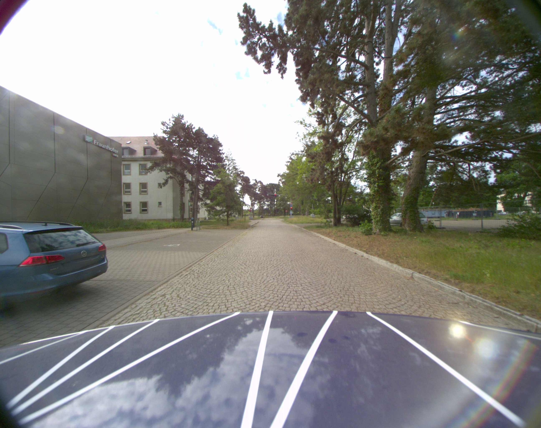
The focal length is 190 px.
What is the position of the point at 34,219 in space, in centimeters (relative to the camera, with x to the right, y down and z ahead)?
(-1705, 27, 1368)

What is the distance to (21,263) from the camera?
2.98 metres

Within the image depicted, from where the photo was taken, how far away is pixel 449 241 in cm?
802

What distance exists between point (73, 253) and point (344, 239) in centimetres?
1034

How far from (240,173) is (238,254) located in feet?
215

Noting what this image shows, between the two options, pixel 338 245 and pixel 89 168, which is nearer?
pixel 338 245

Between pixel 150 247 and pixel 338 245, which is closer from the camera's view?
pixel 338 245

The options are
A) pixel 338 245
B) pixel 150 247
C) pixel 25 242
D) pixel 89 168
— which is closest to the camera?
pixel 25 242

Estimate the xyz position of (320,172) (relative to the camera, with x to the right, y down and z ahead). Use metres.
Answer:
(3.05, -2.71, 11.83)

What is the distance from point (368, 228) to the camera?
10.4 meters

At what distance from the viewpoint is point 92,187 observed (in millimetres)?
18860

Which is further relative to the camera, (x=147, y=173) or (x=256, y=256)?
(x=147, y=173)

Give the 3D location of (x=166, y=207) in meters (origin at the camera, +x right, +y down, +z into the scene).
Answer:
(-19.12, -1.60, 34.45)

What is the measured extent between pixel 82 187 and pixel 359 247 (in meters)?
24.0

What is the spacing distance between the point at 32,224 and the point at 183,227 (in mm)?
11371

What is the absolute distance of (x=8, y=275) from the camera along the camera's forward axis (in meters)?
2.88

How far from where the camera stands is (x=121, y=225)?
18.2 m

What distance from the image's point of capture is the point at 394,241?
8.40 meters

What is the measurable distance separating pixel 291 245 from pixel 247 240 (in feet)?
12.4

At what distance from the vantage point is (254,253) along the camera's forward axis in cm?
833

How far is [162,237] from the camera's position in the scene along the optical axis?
13.7 metres

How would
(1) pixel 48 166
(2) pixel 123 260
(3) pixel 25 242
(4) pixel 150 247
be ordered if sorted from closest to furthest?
(3) pixel 25 242, (2) pixel 123 260, (4) pixel 150 247, (1) pixel 48 166

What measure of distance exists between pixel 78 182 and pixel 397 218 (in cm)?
2980
